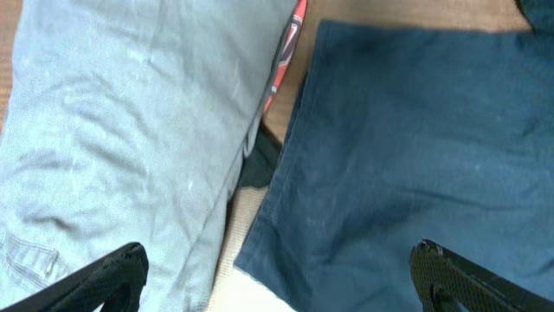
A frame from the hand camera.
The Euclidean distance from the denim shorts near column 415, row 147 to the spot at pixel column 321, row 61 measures 12.0cm.
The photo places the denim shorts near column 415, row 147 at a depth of 25.7cm.
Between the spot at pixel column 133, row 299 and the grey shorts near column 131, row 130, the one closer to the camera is the spot at pixel column 133, row 299.
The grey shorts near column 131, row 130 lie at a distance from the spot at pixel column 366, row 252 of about 24.5cm.
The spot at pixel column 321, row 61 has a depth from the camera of 27.1cm.
